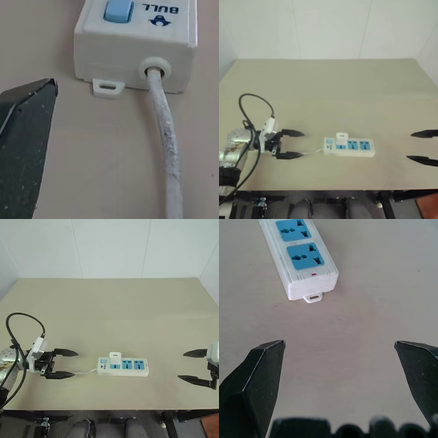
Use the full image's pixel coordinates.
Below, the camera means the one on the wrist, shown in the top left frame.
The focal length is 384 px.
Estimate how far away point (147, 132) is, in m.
0.17
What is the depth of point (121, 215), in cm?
14.1
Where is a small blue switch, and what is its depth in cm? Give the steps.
Pixel: (118, 8)
Endpoints: (105, 6), (131, 12)
Size in pixels = √((131 − 105)² + (12 − 6)²) = 27 px
Actual size ≈ 1.3 cm
Depth = focal length × actual size ÷ size in pixels = 384 × 1.3 ÷ 27 = 18.5 cm
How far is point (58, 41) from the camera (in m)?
0.21
